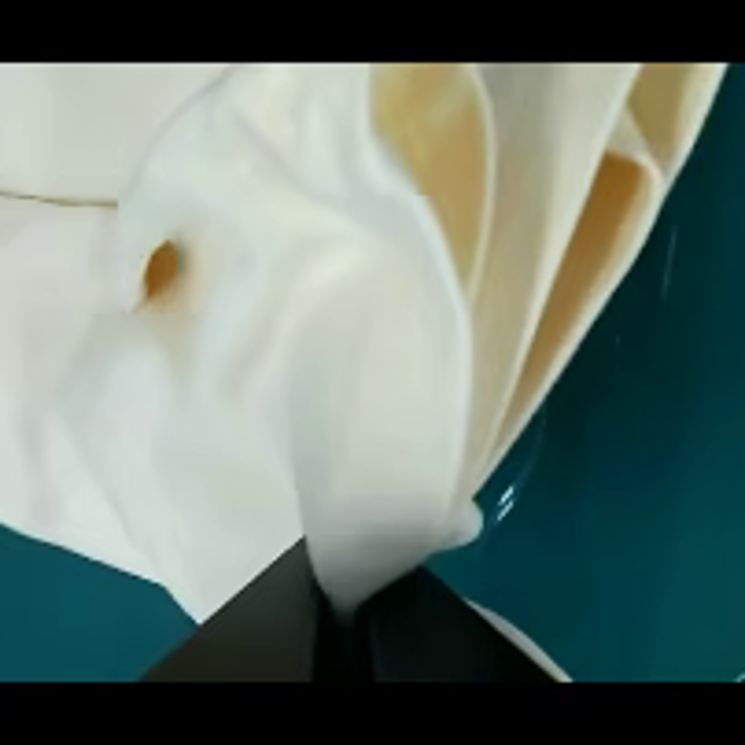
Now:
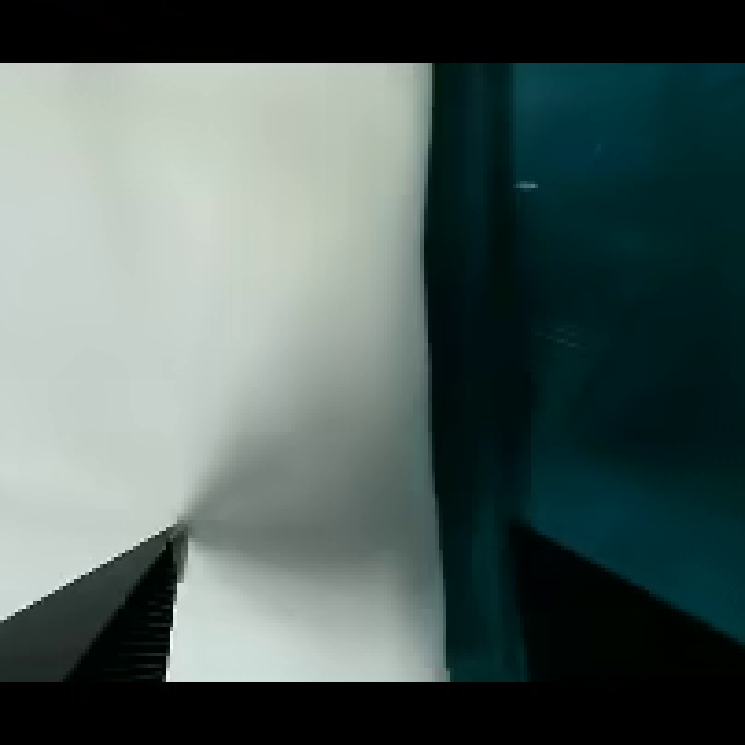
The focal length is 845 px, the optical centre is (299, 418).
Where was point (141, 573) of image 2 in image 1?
on the gripper
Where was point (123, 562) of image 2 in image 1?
on the gripper
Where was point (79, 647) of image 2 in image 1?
on the gripper
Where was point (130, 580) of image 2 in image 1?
on the gripper
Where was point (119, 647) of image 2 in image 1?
on the gripper
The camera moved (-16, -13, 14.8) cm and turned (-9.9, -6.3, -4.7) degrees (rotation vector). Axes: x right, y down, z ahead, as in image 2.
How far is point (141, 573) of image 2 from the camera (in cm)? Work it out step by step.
In image 1: it moves with the camera, so can't triangulate
Depth ≈ 14.4 cm
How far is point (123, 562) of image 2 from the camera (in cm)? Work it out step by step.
In image 1: it moves with the camera, so can't triangulate
Depth ≈ 14.9 cm
